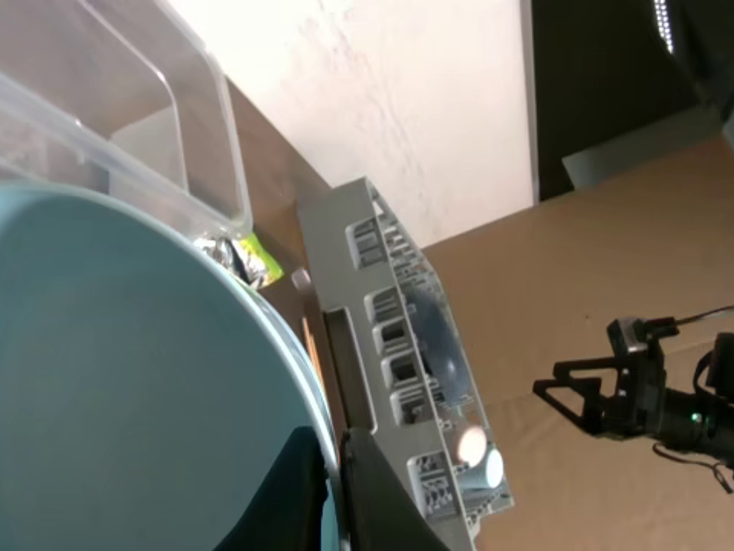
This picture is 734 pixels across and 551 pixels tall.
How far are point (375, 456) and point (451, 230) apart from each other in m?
1.182

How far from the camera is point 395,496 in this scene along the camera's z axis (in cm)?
6.6

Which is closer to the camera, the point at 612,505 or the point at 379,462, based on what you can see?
the point at 379,462

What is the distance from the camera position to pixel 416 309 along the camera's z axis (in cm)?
74.2

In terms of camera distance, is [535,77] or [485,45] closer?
[485,45]

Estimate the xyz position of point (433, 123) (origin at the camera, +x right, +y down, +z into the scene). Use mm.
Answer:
(105, -245, 807)

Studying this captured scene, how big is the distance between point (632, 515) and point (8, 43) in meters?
1.186

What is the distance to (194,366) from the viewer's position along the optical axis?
0.122 metres

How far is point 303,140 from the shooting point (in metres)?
0.750

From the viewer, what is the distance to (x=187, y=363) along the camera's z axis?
0.401 feet

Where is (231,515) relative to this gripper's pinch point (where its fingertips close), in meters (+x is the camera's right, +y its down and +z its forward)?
(-0.026, 0.026, 0.027)

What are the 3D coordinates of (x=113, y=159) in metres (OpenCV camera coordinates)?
(-0.090, -0.041, 0.170)

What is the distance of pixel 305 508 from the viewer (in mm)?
64

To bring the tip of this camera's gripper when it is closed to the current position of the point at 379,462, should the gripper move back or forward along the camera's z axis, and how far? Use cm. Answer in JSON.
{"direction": "back", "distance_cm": 1.8}

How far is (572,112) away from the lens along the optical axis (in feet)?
3.166

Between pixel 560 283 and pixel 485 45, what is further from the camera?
pixel 560 283

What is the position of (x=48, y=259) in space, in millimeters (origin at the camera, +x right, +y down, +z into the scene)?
(-75, -4, 112)

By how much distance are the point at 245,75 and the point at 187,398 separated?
0.561 meters

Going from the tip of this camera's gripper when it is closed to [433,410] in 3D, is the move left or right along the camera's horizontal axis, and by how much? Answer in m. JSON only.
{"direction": "right", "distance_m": 0.078}

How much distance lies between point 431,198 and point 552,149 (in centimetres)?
27.4

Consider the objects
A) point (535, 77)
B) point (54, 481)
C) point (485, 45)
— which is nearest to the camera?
point (54, 481)

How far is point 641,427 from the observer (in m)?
0.494

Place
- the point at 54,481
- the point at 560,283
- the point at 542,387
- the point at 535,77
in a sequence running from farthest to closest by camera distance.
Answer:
the point at 560,283
the point at 535,77
the point at 542,387
the point at 54,481

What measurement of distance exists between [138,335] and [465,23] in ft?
2.099

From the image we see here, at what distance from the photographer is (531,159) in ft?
3.361

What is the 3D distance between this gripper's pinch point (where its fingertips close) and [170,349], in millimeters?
53

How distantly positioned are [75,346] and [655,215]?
1.214m
